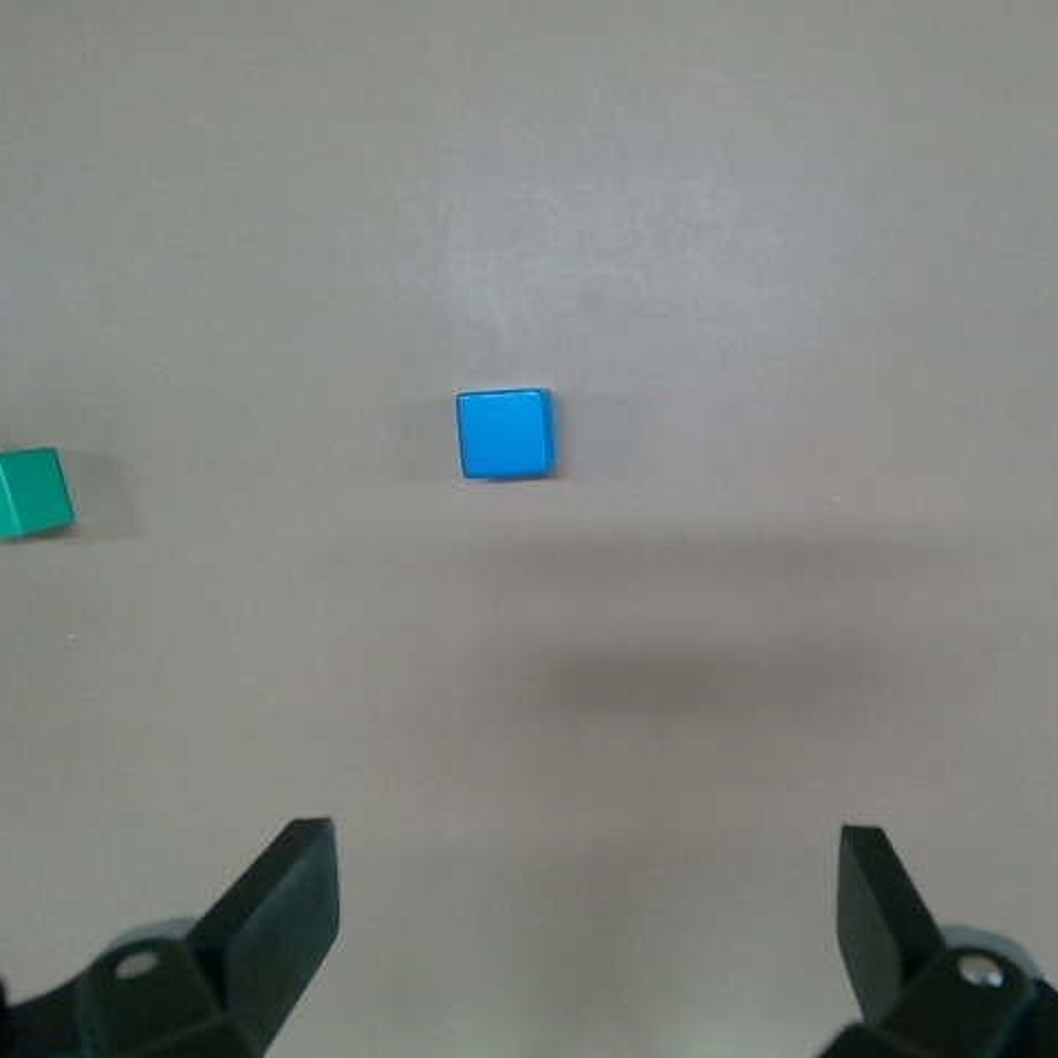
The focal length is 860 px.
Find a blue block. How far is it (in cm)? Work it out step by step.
Position in the image: (503, 435)
Endpoints: (457, 438), (554, 432)
Size in pixels = √((554 − 457)² + (438 − 432)²) = 97 px
Actual size ≈ 5.7 cm
Depth = focal length × actual size ÷ size in pixels = 860 × 5.7 ÷ 97 = 50.5 cm
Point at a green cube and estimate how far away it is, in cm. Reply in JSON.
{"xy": [5, 494], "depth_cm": 50.1}
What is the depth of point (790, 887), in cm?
59.9
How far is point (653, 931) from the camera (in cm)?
60.5
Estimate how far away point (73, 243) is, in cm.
52.1
